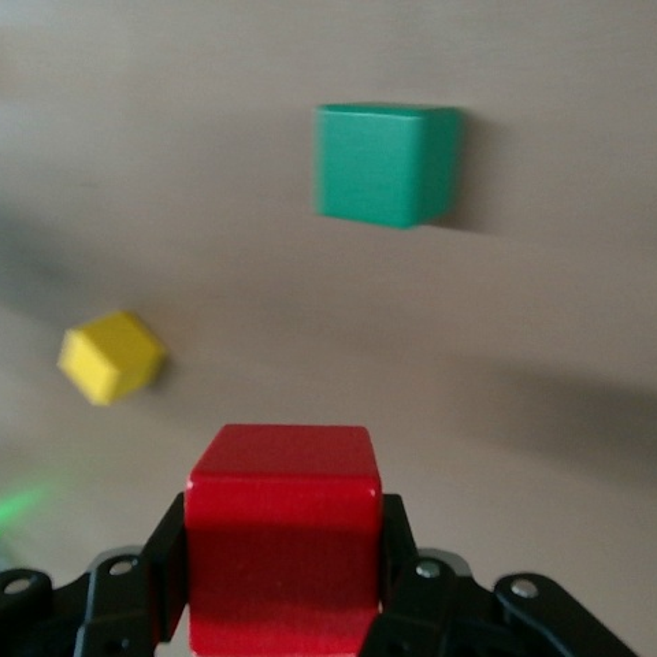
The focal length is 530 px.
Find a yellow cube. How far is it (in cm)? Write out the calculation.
Position in the image: (112, 356)
Opposite edges: (77, 385), (143, 325)
Apparent size = √((143 - 77)² + (385 - 325)²) = 89 px
Physical size ≈ 6.9 cm
Distance = focal length · physical size / apparent size = 530 · 6.9 / 89 = 41.1 cm
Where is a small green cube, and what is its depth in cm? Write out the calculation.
Position in the image: (386, 156)
Opposite edges: (385, 224), (390, 105)
Apparent size = √((390 - 385)² + (224 - 105)²) = 119 px
Physical size ≈ 4.8 cm
Distance = focal length · physical size / apparent size = 530 · 4.8 / 119 = 21.4 cm
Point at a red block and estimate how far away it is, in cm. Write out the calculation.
Position in the image: (284, 500)
Opposite edges: (188, 541), (378, 541)
Apparent size = 378 - 188 = 190 px
Physical size ≈ 4.9 cm
Distance = focal length · physical size / apparent size = 530 · 4.9 / 190 = 13.7 cm
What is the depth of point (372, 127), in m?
0.219
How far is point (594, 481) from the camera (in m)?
0.277
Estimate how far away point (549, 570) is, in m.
0.311
